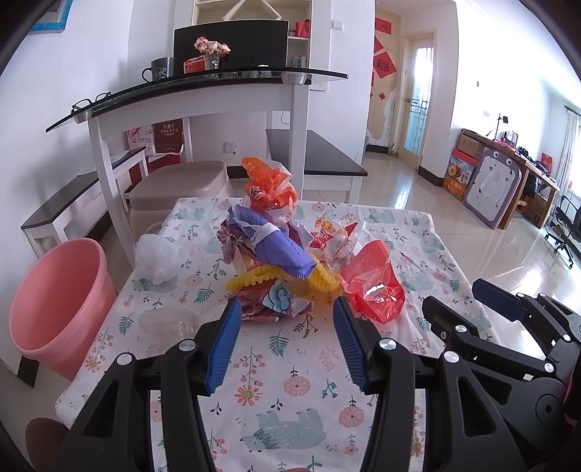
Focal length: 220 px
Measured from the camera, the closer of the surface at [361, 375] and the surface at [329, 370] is the surface at [361, 375].
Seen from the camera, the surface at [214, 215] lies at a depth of thirty-eight centimetres.
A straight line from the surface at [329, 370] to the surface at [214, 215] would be thirty-one centimetres long.
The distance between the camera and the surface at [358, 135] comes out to one hundred sixty-seven centimetres.
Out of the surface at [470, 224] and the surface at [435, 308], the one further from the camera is the surface at [470, 224].
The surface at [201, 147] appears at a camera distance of one hundred fifty-six centimetres.
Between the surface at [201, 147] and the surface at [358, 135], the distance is one hundred thirty centimetres.
